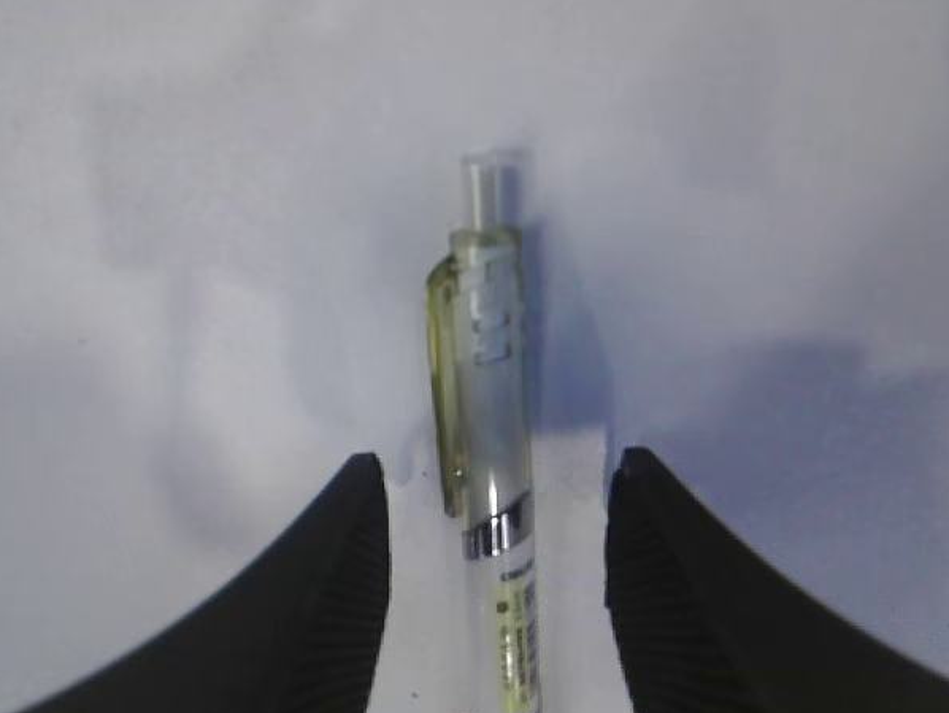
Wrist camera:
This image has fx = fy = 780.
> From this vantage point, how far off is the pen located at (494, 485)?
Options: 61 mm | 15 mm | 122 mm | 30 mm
122 mm
